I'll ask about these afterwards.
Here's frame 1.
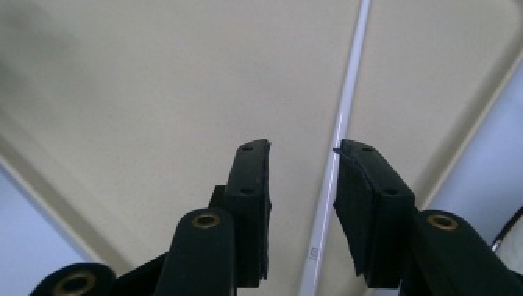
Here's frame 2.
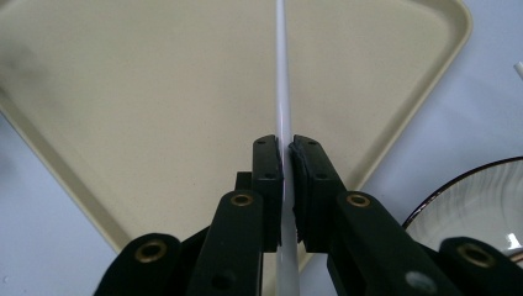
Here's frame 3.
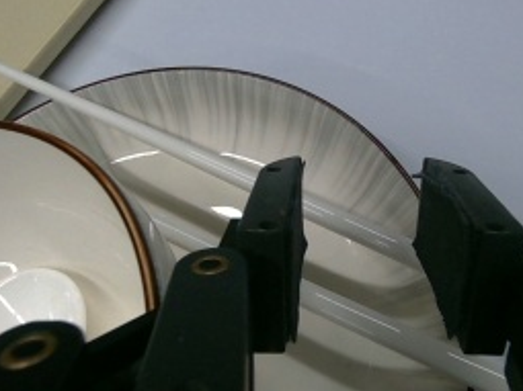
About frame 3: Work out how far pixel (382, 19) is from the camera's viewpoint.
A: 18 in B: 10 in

B

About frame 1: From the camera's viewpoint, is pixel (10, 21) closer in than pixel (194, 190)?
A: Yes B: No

B

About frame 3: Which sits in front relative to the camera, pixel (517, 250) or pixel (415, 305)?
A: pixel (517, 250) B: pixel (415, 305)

A

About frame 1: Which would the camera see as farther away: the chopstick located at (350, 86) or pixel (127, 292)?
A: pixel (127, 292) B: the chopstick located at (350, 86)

B

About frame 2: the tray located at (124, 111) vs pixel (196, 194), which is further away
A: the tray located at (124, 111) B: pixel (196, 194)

A

